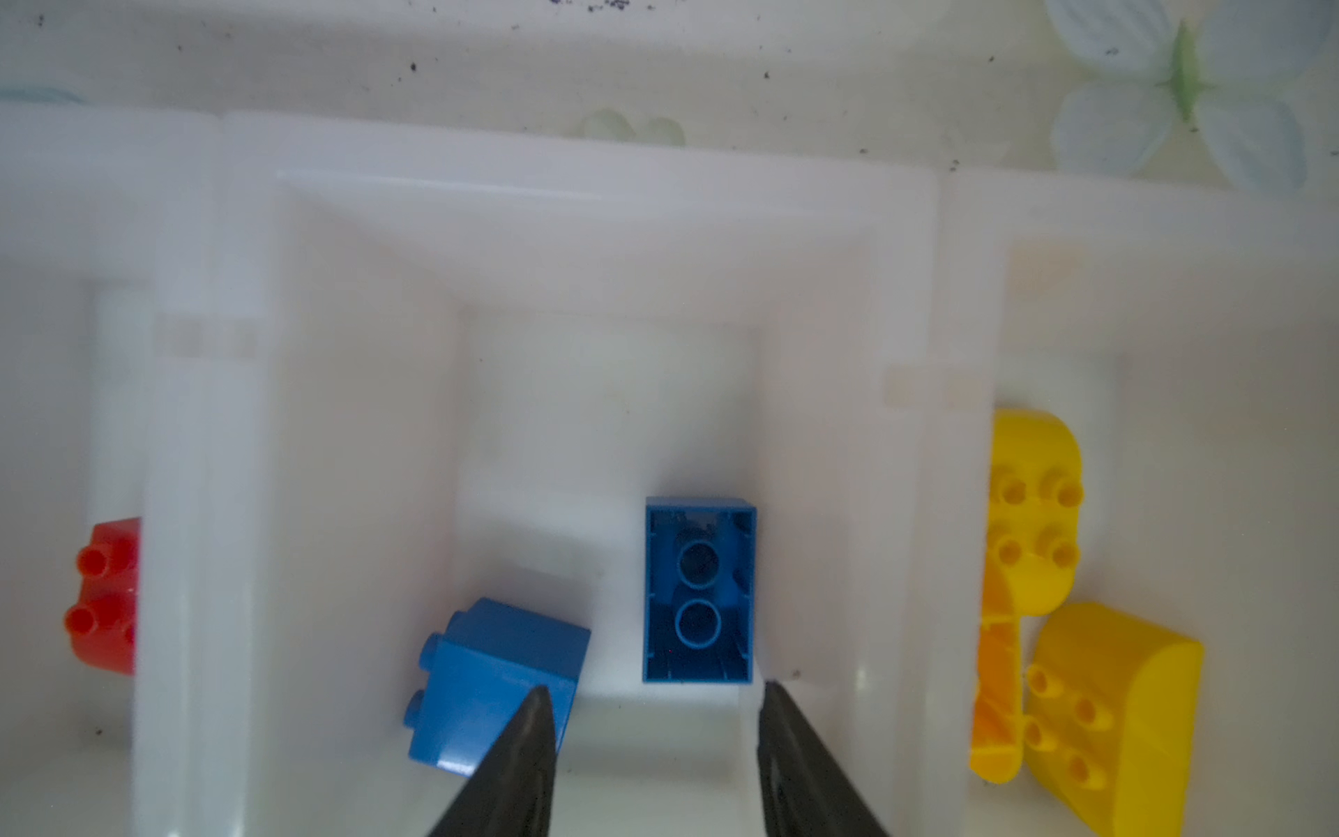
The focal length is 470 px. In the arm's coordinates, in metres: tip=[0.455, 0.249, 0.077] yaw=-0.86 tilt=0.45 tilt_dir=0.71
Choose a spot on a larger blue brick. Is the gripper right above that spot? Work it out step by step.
Larger blue brick: pixel (699, 530)
Spot straight below the gripper: (661, 620)
Error right in the image: about 0.011 m
Error up in the image: about 0.025 m
Image right, in the arm's axes = (cos(yaw), sin(yaw)) = (cos(-0.86), sin(-0.86)) = (0.652, -0.758)
Image up, in the arm's axes = (-sin(yaw), cos(yaw)) = (0.758, 0.652)
Move = error right * image right + error up * image up = 0.011 * (0.652, -0.758) + 0.025 * (0.758, 0.652) = (0.026, 0.008) m
Target = tip + move = (0.455, 0.249) + (0.026, 0.008) = (0.481, 0.257) m
Length of the move = sqrt(0.026^2 + 0.008^2) = 0.027 m
Lined up (within 0.02 m)? 0.027 >= 0.02, so no
